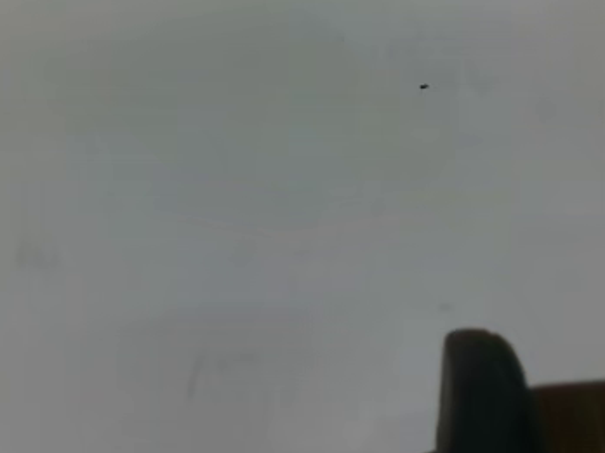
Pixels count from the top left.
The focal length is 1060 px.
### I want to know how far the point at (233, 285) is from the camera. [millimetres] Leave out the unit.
449

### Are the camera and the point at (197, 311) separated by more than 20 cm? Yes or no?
Yes

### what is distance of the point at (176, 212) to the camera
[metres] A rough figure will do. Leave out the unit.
0.45

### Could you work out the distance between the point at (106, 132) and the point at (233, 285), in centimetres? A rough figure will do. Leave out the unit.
8

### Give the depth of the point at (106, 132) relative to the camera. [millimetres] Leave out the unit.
451

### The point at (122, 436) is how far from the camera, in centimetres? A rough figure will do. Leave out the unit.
44

